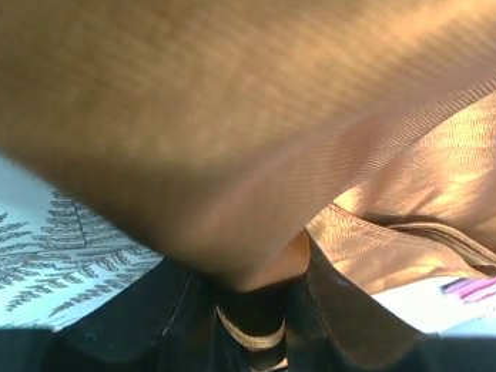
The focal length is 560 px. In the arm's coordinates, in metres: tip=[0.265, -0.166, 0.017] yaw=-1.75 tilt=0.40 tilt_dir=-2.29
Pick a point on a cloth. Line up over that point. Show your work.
Cloth: at (223, 26)
Where the gripper would land: (244, 218)
Offset right in the image ≈ -0.005 m
Offset up in the image ≈ 0.090 m
Image right, in the arm's axes = (cos(yaw), sin(yaw)) = (cos(-1.75), sin(-1.75)) = (-0.178, -0.984)
Image up, in the arm's axes = (-sin(yaw), cos(yaw)) = (0.984, -0.178)
Move = offset right × image right + offset up × image up = -0.005 × (-0.178, -0.984) + 0.090 × (0.984, -0.178) = (0.089, -0.011) m
Goal = tip + move = (0.265, -0.166) + (0.089, -0.011) = (0.354, -0.177) m
Length of the move = √(0.089² + (-0.011)²) = 0.090 m
Lined up before the move (within 0.02 m)? 0.090 ≥ 0.02, so no
